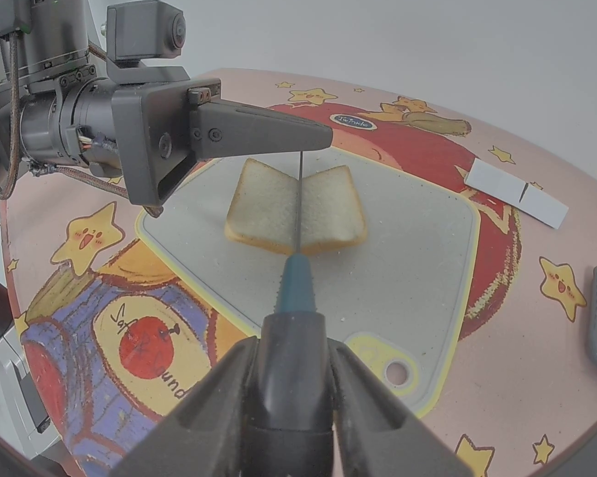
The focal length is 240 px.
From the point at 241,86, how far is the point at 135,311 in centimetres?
40.9

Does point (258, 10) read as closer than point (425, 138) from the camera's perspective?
No

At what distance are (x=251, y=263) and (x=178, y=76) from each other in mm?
118

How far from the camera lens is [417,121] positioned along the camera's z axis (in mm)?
292

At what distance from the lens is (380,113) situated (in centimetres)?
30.3

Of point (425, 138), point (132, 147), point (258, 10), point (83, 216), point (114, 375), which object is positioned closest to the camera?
point (132, 147)

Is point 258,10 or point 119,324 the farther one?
point 258,10

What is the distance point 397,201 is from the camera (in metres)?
0.190

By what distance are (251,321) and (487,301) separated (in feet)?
0.509

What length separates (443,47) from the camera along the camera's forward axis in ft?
0.848

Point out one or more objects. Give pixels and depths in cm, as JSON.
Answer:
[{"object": "pale cutting board", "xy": [415, 237], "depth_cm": 16.6}]

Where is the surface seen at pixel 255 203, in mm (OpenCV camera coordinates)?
(-31, -25, 171)

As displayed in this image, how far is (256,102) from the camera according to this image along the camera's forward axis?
329 millimetres

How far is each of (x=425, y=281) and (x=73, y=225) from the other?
31.4cm

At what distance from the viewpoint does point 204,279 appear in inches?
5.83

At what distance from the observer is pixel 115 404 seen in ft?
0.325

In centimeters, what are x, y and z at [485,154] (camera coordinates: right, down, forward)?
(23.9, -10.3, 24.5)

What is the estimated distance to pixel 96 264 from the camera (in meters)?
0.156
